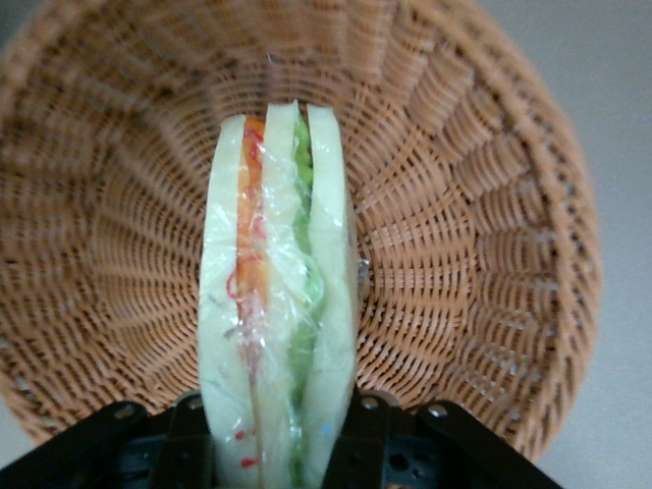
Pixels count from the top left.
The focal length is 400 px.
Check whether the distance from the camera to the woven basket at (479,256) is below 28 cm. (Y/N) Y.
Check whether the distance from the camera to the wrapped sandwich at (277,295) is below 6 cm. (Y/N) N.
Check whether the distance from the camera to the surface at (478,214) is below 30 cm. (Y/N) Y.
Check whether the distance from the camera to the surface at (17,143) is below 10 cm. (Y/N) N.
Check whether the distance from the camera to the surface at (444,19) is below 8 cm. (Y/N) N.
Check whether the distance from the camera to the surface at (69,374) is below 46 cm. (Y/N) Y.
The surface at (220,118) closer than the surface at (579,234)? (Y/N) N.
